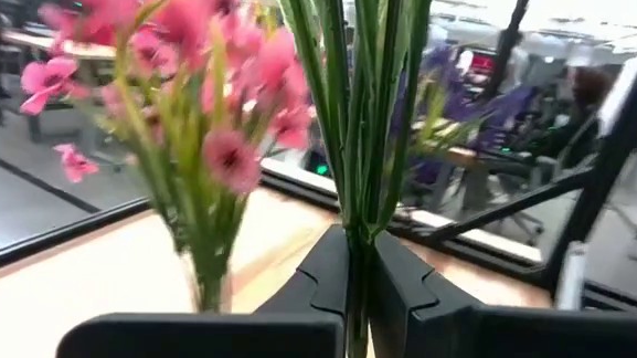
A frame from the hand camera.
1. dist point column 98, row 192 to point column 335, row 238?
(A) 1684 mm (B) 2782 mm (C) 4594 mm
(B) 2782 mm
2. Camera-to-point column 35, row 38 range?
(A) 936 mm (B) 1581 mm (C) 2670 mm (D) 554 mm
(C) 2670 mm
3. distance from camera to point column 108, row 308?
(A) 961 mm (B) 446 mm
(B) 446 mm
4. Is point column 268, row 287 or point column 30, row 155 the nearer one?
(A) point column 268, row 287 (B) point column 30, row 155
(A) point column 268, row 287
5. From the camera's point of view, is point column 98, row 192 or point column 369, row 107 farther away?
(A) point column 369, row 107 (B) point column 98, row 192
(B) point column 98, row 192
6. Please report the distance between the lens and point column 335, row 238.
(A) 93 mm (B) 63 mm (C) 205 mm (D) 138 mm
(A) 93 mm
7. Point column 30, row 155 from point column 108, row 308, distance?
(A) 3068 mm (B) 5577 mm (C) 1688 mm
(A) 3068 mm
